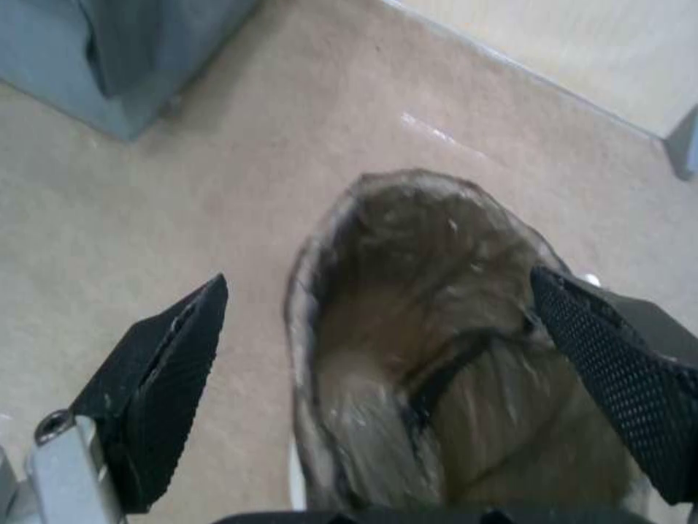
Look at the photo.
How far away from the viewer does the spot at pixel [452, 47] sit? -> Approx. 101 centimetres.
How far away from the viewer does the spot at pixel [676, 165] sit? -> Approx. 104 centimetres.
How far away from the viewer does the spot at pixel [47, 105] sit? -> Approx. 54 centimetres.
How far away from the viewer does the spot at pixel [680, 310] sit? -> Approx. 74 centimetres.
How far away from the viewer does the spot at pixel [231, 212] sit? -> Approx. 55 centimetres.
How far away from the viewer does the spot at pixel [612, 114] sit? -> Approx. 109 centimetres.
